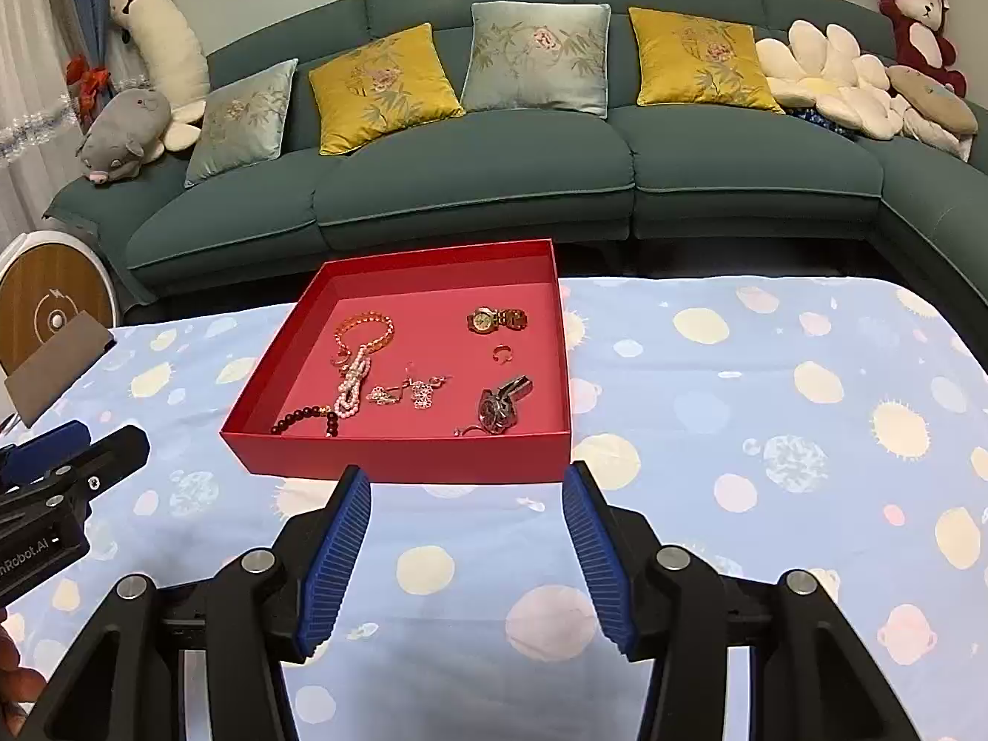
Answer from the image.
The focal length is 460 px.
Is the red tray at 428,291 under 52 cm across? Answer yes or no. yes
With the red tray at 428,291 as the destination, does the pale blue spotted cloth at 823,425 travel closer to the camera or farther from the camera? farther
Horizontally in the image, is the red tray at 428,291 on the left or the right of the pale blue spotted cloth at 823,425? left
